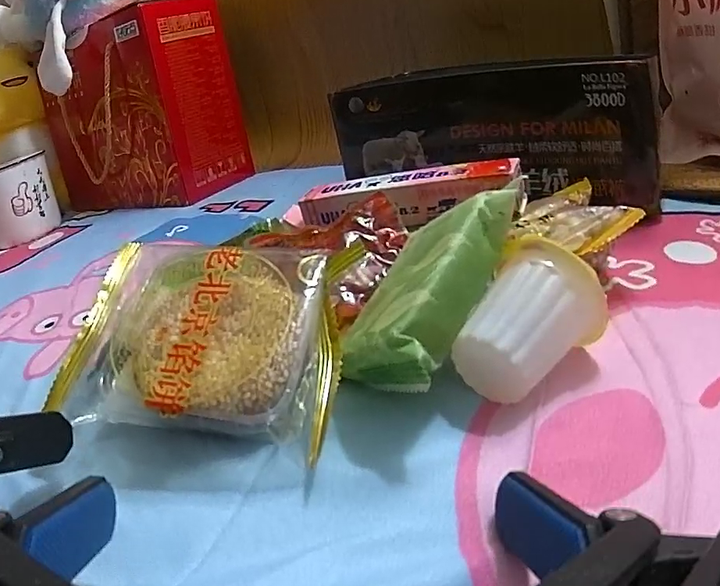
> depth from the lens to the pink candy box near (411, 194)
The camera is 27.5 cm from the pink candy box near (411, 194).
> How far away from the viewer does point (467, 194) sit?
Roughly 26.6 cm from the viewpoint.
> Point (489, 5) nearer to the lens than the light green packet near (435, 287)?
nope
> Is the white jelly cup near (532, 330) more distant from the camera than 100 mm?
yep
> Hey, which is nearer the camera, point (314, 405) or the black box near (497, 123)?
Point (314, 405) is nearer.
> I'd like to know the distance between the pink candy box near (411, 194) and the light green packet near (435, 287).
Roughly 11.1 cm.
